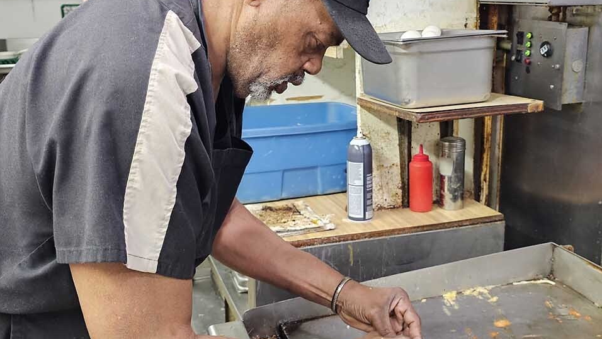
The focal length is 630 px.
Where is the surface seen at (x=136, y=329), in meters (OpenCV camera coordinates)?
(-0.23, 0.22, 0.90)

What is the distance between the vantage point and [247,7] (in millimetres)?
1033

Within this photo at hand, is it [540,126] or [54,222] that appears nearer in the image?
[54,222]

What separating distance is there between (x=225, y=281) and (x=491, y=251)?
3.75 feet

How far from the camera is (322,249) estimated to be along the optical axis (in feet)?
6.64

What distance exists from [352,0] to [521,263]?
3.39ft

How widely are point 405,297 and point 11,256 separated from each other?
2.72 feet

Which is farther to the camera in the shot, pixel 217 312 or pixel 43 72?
pixel 217 312

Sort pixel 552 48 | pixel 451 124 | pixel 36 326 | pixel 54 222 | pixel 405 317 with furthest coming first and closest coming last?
1. pixel 451 124
2. pixel 552 48
3. pixel 405 317
4. pixel 36 326
5. pixel 54 222

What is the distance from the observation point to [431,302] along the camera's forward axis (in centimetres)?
167

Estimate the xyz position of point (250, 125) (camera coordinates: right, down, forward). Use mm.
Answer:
(-234, -210, 2990)

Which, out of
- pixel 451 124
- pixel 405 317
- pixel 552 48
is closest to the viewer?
pixel 405 317

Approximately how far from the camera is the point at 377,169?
7.44ft

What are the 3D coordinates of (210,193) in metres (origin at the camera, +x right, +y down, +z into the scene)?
(-0.15, 0.04, 1.04)

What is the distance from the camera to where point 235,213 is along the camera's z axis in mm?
1534

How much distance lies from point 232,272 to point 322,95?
103 centimetres

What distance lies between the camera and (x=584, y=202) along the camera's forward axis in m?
1.90

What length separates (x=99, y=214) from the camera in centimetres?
83

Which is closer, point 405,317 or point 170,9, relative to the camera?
point 170,9

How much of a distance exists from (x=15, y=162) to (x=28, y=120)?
0.08m

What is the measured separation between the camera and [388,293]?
145cm

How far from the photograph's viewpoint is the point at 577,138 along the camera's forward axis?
1907mm

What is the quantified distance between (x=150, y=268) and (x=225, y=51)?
1.33 ft
